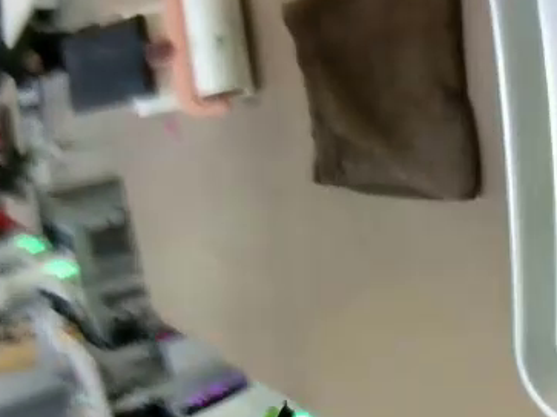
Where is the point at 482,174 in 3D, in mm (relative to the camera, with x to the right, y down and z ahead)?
(126, -23, 332)

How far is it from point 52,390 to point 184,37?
5.84 m

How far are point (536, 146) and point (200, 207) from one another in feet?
1.54

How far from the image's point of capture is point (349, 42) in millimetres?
388

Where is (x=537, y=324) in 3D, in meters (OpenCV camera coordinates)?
(0.150, 0.066, 0.297)

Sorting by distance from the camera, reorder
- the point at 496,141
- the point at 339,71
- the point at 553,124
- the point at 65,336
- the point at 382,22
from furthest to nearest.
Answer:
1. the point at 65,336
2. the point at 339,71
3. the point at 382,22
4. the point at 496,141
5. the point at 553,124

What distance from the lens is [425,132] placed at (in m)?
0.35

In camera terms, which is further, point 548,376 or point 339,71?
point 339,71

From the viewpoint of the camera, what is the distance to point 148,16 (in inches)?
20.30

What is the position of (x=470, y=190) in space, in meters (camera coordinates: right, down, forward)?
(0.118, -0.012, 0.333)

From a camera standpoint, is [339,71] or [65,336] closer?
[339,71]

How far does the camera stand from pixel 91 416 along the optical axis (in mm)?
2369

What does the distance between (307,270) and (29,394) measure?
19.116 ft

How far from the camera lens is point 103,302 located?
2118mm

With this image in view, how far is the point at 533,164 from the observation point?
0.929ft

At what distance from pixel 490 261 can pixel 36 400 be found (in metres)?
6.01

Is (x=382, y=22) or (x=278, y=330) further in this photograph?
(x=278, y=330)

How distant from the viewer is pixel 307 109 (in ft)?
1.53

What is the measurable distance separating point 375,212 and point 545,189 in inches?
6.11

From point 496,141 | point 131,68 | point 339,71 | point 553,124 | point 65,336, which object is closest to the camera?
point 553,124

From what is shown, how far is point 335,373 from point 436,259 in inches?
7.70

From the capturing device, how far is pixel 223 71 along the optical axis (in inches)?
19.25

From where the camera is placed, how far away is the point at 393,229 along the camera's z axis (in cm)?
41.1
